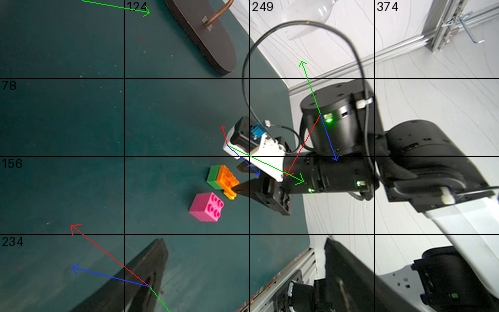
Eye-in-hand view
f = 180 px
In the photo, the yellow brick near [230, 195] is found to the left of the gripper.
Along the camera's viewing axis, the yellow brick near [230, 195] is 33.7 centimeters out.
